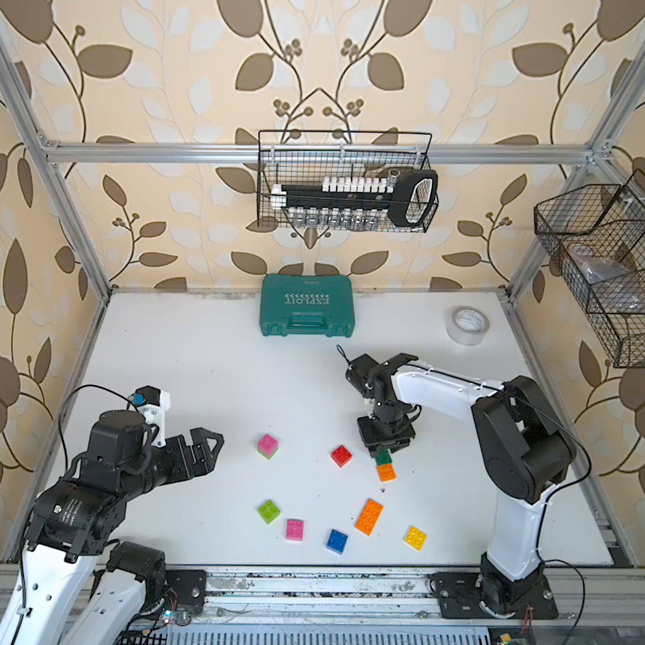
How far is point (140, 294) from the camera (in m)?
1.229
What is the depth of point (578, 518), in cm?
83.9
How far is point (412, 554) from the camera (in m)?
0.805
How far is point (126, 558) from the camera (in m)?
0.667
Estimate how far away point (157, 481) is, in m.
0.595
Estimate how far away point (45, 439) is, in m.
0.996
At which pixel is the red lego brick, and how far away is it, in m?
(341, 455), 0.904 m
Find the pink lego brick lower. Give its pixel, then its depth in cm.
(295, 528), 81.5 cm
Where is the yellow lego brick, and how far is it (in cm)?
(415, 538), 81.2 cm
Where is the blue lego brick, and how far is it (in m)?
(337, 540), 0.802 m
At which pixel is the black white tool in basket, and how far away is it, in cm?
(407, 197), 84.9 cm
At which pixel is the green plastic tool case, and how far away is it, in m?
(290, 305), 1.141 m
